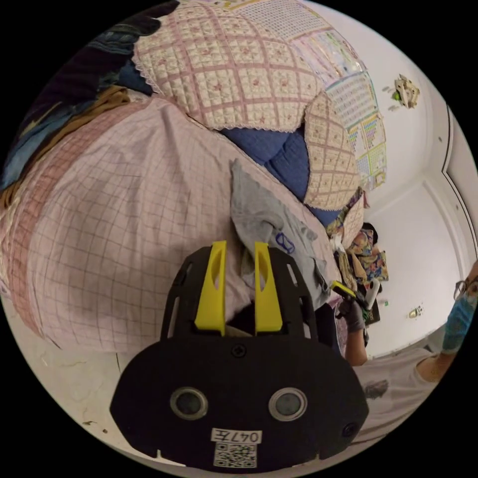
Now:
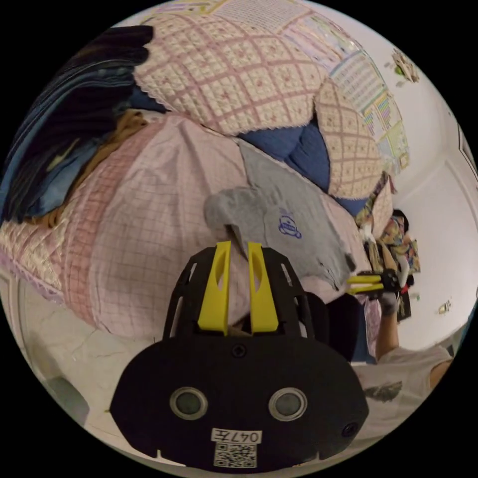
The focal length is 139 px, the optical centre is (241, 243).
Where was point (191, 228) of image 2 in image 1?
[151, 221]
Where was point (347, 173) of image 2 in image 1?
[325, 184]
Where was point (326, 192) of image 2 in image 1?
[302, 201]
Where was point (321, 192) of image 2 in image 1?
[297, 201]
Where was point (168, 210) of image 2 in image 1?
[125, 195]
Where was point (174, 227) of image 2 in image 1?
[129, 218]
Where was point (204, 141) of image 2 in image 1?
[185, 129]
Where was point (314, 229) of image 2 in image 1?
[291, 237]
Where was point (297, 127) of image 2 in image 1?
[283, 132]
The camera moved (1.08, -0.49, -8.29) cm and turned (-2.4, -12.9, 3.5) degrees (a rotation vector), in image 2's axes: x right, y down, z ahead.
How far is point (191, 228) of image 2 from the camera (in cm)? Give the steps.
Match in image 1: (151, 221)
Lens distortion: too large to triangulate
Estimated depth ≈ 36.9 cm
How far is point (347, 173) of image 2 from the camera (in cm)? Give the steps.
Match in image 1: (325, 184)
Lens distortion: too large to triangulate
Estimated depth ≈ 107.6 cm
